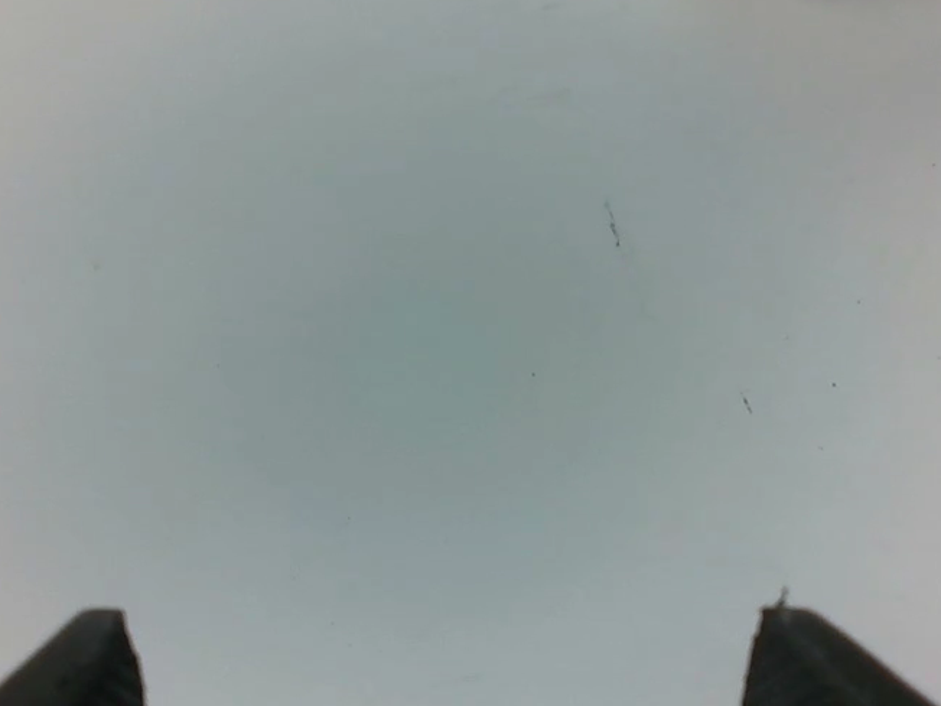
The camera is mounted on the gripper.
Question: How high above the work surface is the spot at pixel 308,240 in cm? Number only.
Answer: 0.0

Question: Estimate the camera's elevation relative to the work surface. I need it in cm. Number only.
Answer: 32.9

